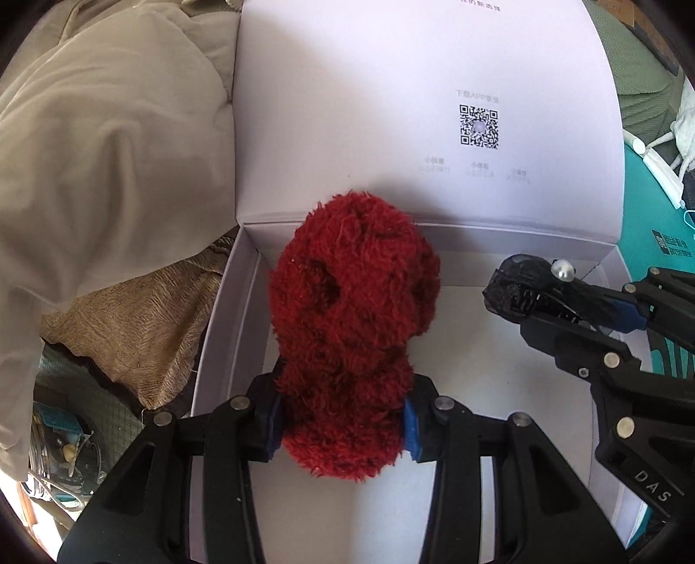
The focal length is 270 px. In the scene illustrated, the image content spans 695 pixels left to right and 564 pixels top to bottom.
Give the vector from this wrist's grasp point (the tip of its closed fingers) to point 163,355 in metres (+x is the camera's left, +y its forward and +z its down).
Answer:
(0.110, 0.002, 0.011)

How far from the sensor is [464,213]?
0.108 m

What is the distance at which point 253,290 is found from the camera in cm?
13.1

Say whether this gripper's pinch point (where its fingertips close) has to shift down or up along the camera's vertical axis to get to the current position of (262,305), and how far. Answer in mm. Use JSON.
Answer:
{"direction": "up", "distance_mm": 21}

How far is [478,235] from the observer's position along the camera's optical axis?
11.4cm

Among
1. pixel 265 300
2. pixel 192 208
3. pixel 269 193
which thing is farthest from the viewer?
pixel 265 300

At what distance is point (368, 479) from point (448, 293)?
114mm

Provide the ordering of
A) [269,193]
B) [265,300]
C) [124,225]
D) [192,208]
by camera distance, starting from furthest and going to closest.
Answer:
[265,300]
[269,193]
[192,208]
[124,225]

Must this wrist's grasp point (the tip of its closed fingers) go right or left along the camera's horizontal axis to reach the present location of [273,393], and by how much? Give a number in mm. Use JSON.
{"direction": "left", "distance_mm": 23}

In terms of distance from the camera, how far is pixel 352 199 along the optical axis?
91 millimetres

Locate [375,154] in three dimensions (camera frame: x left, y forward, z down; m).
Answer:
(-0.013, 0.104, -0.053)

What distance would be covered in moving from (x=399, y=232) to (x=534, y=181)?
80 millimetres

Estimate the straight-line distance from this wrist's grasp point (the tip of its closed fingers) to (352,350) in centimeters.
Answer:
4.8

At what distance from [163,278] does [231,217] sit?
55 mm

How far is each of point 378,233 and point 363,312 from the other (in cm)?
2.5

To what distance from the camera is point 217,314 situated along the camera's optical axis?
103 mm

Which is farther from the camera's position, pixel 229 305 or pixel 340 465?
pixel 229 305

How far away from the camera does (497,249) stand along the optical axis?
4.74 inches

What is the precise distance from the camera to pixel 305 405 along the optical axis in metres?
0.081

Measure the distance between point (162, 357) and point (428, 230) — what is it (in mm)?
166

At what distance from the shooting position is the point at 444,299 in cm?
15.0

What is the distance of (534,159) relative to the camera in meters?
0.093

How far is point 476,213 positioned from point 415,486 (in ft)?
0.447

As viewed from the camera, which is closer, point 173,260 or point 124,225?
point 124,225

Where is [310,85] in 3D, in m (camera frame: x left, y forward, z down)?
(0.015, 0.095, -0.086)

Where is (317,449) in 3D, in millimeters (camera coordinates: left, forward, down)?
(9, 76, 57)

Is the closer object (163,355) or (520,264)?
(520,264)
